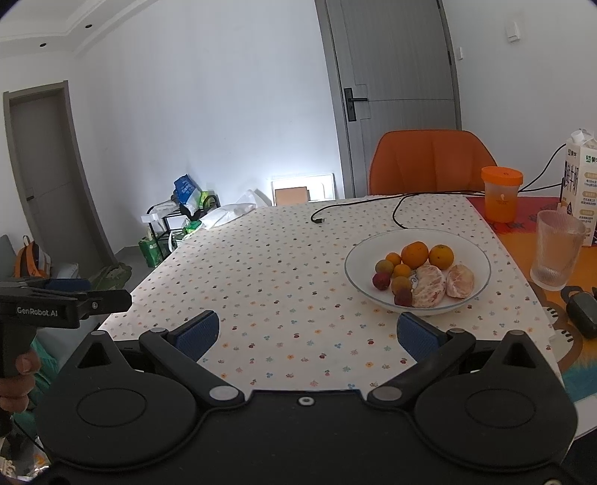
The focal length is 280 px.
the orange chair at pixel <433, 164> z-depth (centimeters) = 87
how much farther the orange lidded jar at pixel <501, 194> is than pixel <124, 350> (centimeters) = 40
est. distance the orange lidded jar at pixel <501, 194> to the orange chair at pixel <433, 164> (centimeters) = 44
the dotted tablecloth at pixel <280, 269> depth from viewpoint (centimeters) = 47
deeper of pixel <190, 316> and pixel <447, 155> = pixel <447, 155>
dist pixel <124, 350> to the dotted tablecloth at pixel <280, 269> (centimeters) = 40
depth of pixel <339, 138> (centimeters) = 179
